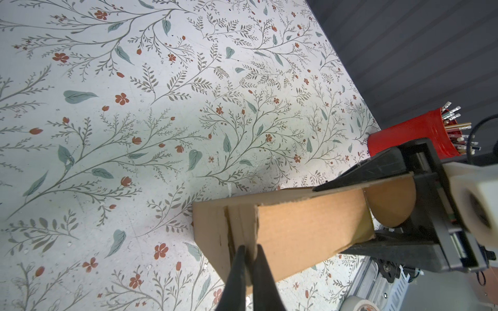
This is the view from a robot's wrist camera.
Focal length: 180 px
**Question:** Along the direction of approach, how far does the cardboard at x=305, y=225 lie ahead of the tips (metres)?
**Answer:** 0.036 metres.

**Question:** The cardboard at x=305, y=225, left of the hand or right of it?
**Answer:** Right.

